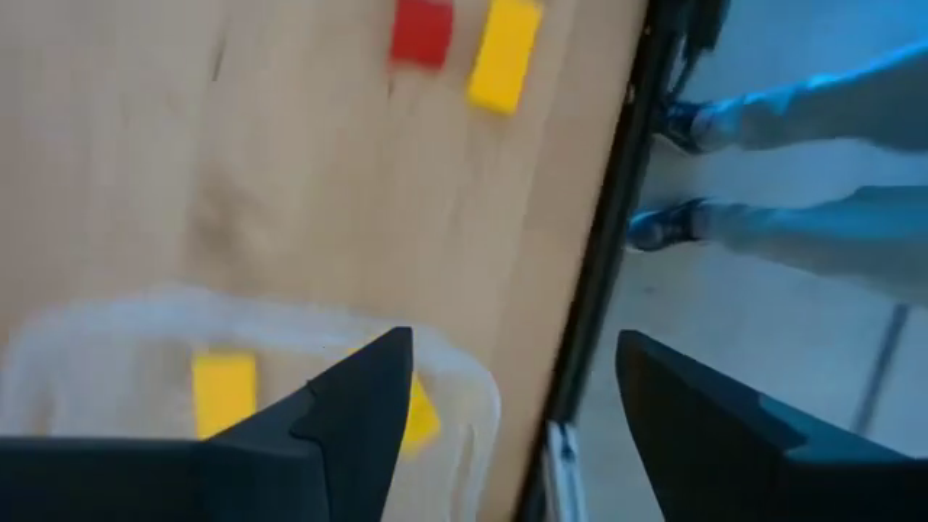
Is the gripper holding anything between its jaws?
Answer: No, nothing
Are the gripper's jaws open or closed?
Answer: The gripper's jaws are open.
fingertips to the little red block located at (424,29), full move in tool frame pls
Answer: left: 37 mm; up: 92 mm; forward: 208 mm
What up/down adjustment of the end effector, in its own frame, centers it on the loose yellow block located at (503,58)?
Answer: up: 77 mm
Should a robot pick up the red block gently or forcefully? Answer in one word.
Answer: Gently
